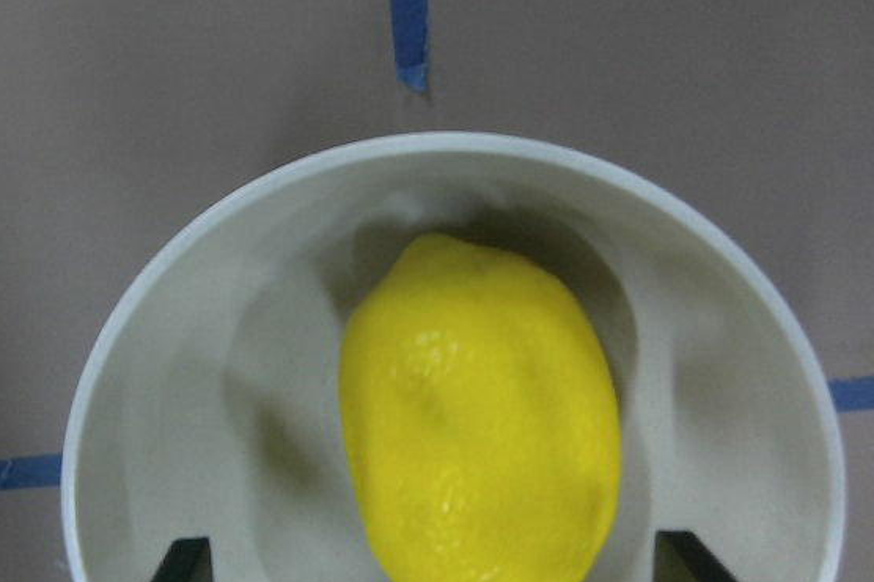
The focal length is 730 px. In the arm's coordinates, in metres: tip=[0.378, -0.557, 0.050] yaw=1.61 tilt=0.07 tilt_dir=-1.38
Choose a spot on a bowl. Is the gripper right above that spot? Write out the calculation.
Bowl: pixel (205, 422)
Where the gripper would land: (428, 551)
Error right in the picture: about -0.055 m
Error up in the picture: about 0.022 m
Picture right, in the arm's axes = (cos(yaw), sin(yaw)) = (cos(1.61), sin(1.61)) = (-0.039, 0.999)
Picture up, in the arm's axes = (-sin(yaw), cos(yaw)) = (-0.999, -0.039)
Move = error right * picture right + error up * picture up = -0.055 * (-0.039, 0.999) + 0.022 * (-0.999, -0.039) = (-0.020, -0.056) m
Target = tip + move = (0.378, -0.557) + (-0.020, -0.056) = (0.358, -0.613) m
Length of the move = sqrt((-0.020)^2 + (-0.056)^2) = 0.059 m
Lined up (within 0.02 m)? 0.059 >= 0.02, so no
